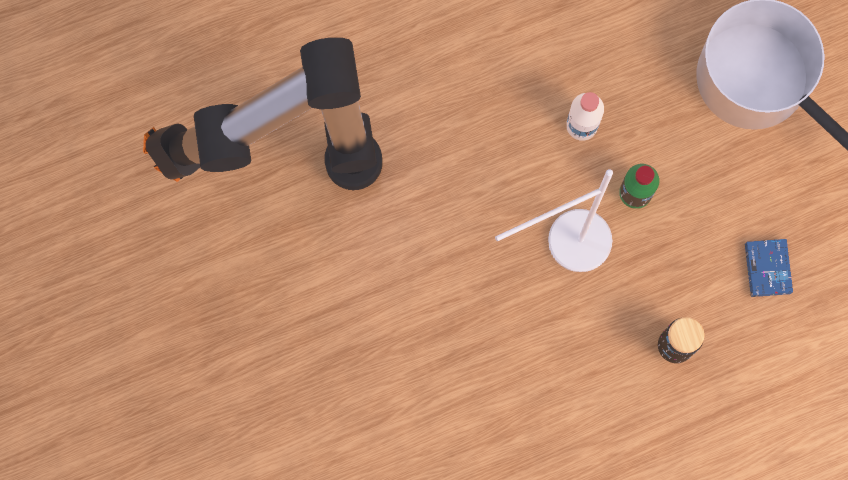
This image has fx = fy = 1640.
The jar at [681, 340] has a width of 0.06 m.
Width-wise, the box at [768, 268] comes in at 0.07 m.
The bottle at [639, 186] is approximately 0.06 m in width.
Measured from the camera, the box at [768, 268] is 2.77 m away.
